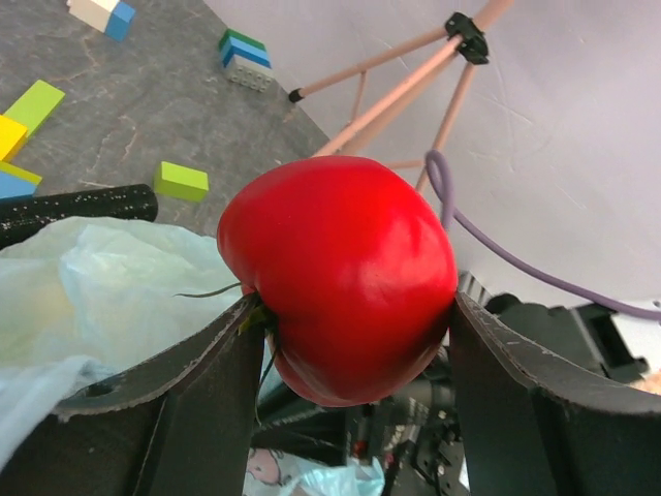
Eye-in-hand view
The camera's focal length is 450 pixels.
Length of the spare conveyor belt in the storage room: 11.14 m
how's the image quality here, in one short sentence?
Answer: The scene is bright enough to see clearly, though the image looks a bit soft.
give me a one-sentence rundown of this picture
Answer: A dark two-fingered gripper holds a shiny red, tomato-like item above a grey surface with colourful blocks, a pale plastic bag and some black equipment nearby.
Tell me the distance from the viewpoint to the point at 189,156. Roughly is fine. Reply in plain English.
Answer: Relative to the camera, the point at 189,156 sits at a depth of 21 inches.
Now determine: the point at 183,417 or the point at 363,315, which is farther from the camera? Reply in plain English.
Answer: Of the pair the point at 183,417 and the point at 363,315, the one farther out is the point at 363,315.
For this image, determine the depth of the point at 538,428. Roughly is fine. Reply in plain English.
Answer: The photo places the point at 538,428 at a depth of 3 inches.
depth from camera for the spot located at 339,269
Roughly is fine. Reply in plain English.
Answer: The distance from the camera to the spot located at 339,269 is 5 inches.
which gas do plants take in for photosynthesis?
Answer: Carbon dioxide
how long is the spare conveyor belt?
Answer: The spare conveyor belt is 11.14 m long.
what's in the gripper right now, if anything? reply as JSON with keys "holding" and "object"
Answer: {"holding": true, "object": "shiny red tomato-like item"}
